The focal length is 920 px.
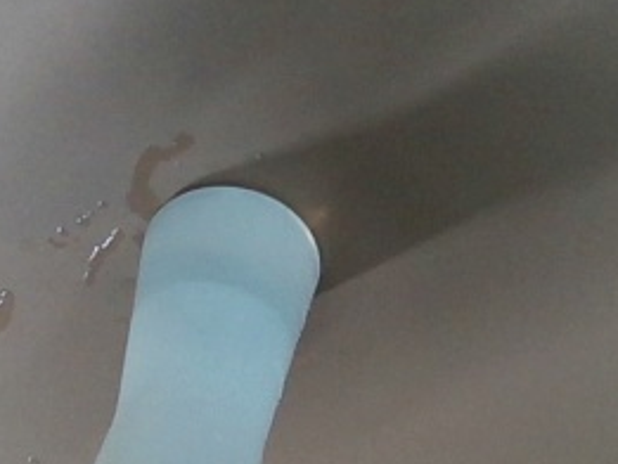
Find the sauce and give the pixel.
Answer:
[195,396]

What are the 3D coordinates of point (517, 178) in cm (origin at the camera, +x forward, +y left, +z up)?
(34.4, -7.3, 1.9)

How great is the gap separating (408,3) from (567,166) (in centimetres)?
8.4

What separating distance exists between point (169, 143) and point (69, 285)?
0.295 feet

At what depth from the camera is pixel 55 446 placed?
0.46m

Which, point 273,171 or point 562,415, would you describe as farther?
point 562,415

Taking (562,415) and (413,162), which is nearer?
(413,162)

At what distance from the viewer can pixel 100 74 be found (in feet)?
1.08

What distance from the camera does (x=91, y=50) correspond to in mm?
324

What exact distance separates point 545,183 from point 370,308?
0.284 feet

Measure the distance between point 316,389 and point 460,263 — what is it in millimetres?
93

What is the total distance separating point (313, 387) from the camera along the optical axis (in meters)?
0.42

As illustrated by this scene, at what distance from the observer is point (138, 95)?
1.097ft

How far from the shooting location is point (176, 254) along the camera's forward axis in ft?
1.09

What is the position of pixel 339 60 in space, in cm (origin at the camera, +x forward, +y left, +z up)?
(32.1, -1.0, 5.9)

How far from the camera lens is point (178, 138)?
34.4cm

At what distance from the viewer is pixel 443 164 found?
34.3 centimetres

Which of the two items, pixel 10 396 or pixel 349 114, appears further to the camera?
pixel 10 396
